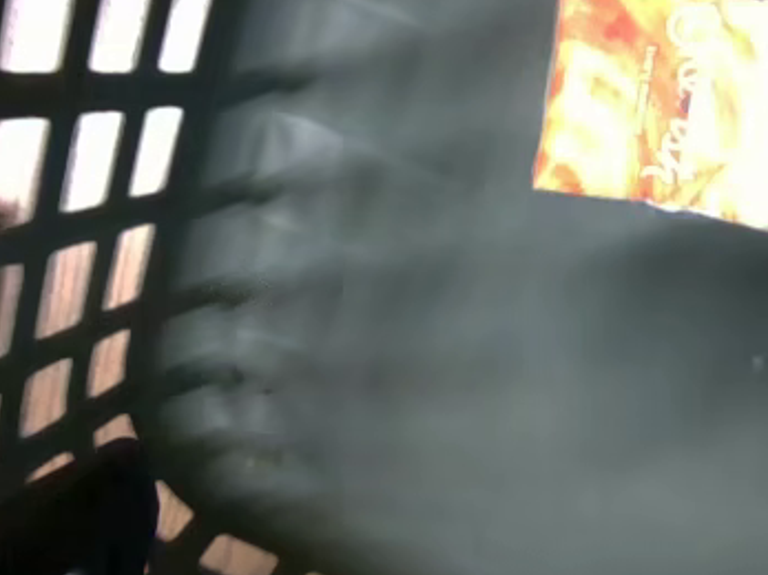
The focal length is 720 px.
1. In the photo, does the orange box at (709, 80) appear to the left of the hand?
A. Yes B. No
B.
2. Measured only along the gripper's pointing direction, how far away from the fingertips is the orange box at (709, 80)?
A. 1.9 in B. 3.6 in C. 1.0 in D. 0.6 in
B.
